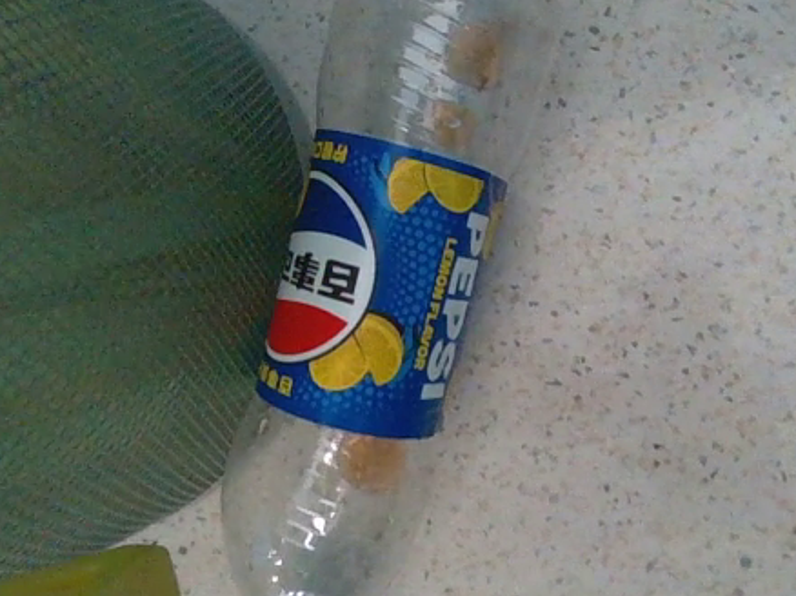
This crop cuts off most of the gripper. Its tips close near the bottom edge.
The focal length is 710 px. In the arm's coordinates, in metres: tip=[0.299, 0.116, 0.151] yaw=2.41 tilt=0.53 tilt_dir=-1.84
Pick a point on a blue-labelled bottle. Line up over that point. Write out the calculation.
Blue-labelled bottle: at (438, 46)
Where the gripper would land: (599, 427)
Offset right in the picture ≈ -0.036 m
Offset up in the picture ≈ 0.106 m
Picture right, in the arm's axes = (cos(yaw), sin(yaw)) = (cos(2.41), sin(2.41)) = (-0.744, 0.668)
Picture up, in the arm's axes = (-sin(yaw), cos(yaw)) = (-0.668, -0.744)
Move = offset right × picture right + offset up × picture up = -0.036 × (-0.744, 0.668) + 0.106 × (-0.668, -0.744) = (-0.044, -0.103) m
Goal = tip + move = (0.299, 0.116) + (-0.044, -0.103) = (0.255, 0.013) m
Distance to move = √((-0.044)² + (-0.103)²) = 0.112 m
Lined up to begin with (within 0.02 m)? 0.112 ≥ 0.02, so no
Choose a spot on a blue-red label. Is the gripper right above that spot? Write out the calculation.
Blue-red label: at (391, 244)
Where the gripper would land: (599, 427)
Offset right in the picture ≈ -0.047 m
Offset up in the picture ≈ 0.053 m
Picture right, in the arm's axes = (cos(yaw), sin(yaw)) = (cos(2.41), sin(2.41)) = (-0.744, 0.668)
Picture up, in the arm's axes = (-sin(yaw), cos(yaw)) = (-0.668, -0.744)
Move = offset right × picture right + offset up × picture up = -0.047 × (-0.744, 0.668) + 0.053 × (-0.668, -0.744) = (0.000, -0.071) m
Goal = tip + move = (0.299, 0.116) + (0.000, -0.071) = (0.299, 0.045) m
Distance to move = √(0.000² + (-0.071)²) = 0.071 m
Lined up (within 0.02 m)? 0.071 ≥ 0.02, so no
